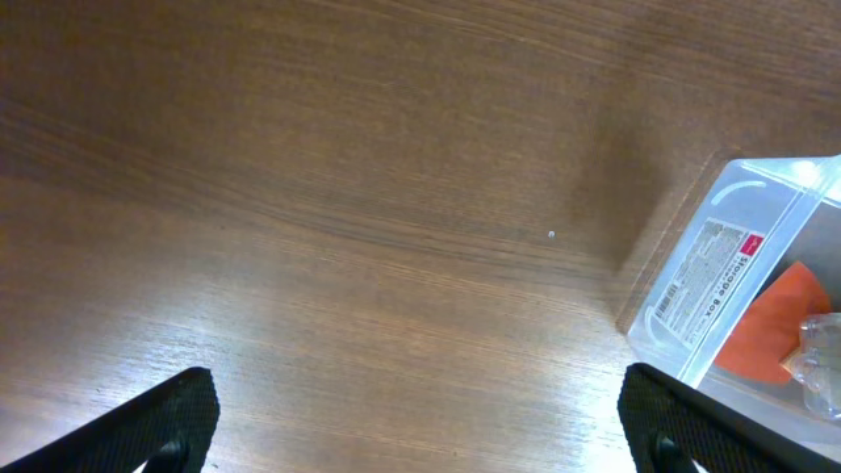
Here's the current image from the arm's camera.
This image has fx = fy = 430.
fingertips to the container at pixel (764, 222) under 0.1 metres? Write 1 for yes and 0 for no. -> 0
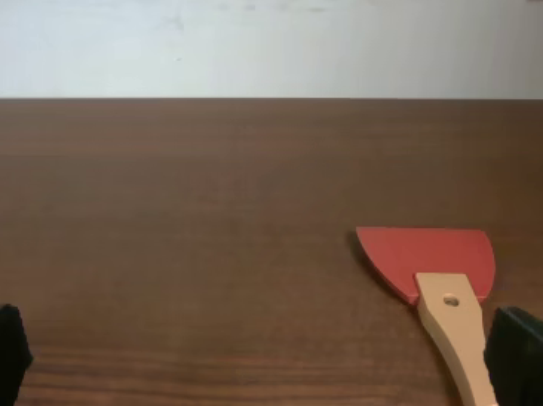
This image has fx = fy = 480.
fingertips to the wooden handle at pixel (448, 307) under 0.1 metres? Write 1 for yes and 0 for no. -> 0
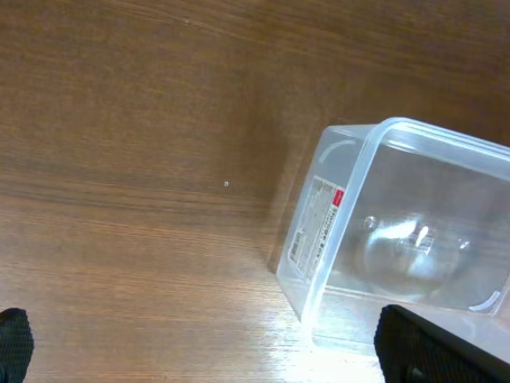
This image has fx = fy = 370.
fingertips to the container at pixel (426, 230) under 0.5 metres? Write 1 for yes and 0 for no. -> 1
